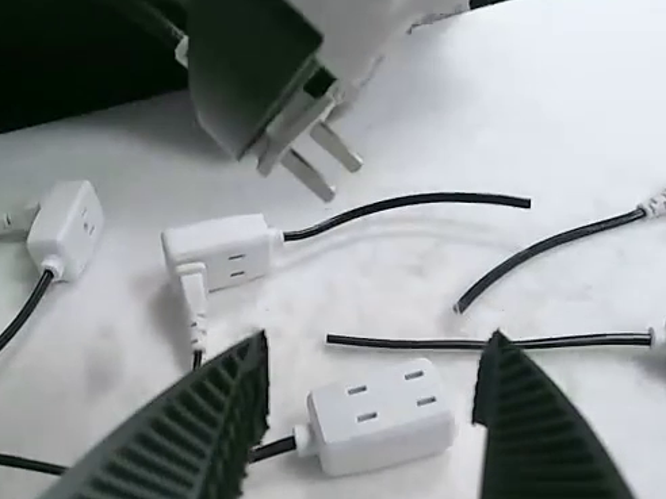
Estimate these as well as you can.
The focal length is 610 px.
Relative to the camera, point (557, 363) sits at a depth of two hundred thirty-four millimetres.
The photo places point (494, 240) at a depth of two hundred seventy-five millimetres.
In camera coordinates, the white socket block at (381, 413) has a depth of two hundred five millimetres.
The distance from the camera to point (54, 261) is two hundred sixty millimetres.
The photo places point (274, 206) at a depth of two hundred ninety-eight millimetres.
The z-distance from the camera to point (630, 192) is two hundred ninety-nine millimetres.
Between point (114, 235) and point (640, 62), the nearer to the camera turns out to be point (114, 235).
